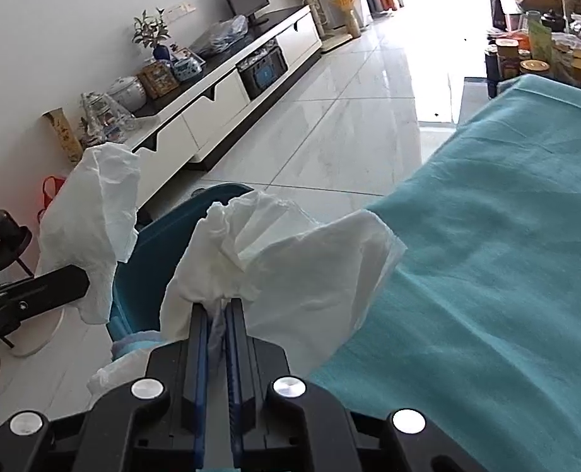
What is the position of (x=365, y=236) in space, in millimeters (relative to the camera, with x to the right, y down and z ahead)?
(29, 0, 148)

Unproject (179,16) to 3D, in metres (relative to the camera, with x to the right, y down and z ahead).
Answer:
(-0.610, -1.309, 1.974)

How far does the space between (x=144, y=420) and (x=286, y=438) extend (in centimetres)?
3.1

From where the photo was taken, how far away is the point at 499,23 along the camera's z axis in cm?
115.3

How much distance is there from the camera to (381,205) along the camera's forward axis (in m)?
0.248

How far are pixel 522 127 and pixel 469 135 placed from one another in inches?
1.89

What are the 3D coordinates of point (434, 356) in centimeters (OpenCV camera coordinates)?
(7.0, 5.6, 16.7)

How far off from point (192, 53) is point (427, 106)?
4.265 feet

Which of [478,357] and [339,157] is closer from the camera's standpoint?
[478,357]

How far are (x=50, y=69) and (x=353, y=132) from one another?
1463mm

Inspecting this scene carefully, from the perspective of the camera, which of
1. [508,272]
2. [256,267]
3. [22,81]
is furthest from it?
[22,81]

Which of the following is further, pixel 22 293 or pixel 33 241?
pixel 33 241

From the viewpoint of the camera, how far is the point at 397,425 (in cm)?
7.5

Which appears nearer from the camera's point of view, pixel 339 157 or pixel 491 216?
pixel 491 216

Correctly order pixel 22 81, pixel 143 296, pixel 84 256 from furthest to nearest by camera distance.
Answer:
1. pixel 22 81
2. pixel 143 296
3. pixel 84 256

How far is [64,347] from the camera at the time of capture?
1230mm

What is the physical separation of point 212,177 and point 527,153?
66.94 inches

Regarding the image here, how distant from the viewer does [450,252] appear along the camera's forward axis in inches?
8.13

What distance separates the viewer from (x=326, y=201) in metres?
1.476

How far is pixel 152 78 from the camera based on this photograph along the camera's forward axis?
1.724 meters

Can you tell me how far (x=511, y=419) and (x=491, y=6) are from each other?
158.6 cm

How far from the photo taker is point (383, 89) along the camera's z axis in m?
2.038

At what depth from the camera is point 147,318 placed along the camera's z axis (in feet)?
1.304
